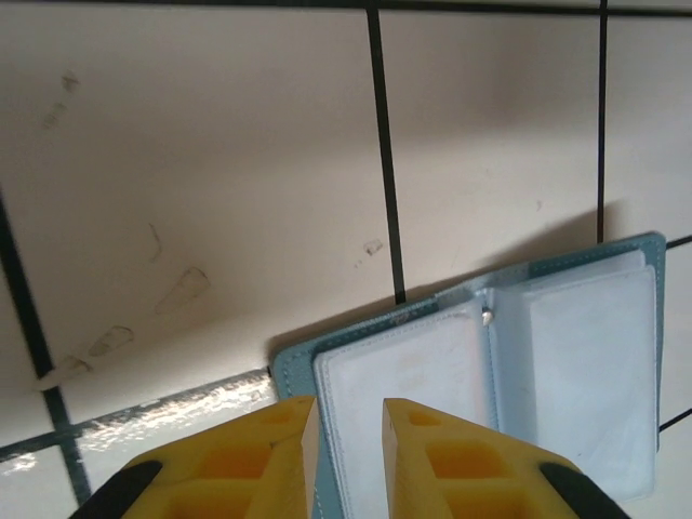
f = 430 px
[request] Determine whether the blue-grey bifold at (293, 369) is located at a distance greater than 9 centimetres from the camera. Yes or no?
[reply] Yes.
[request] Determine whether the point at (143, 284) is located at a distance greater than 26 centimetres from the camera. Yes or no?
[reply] No.
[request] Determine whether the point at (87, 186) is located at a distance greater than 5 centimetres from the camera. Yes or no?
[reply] Yes.
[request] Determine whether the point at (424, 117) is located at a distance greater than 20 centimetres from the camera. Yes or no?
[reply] No.
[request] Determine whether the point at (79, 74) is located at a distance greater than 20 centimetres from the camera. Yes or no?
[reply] No.
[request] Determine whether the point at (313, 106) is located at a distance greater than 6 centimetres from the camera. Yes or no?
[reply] Yes.
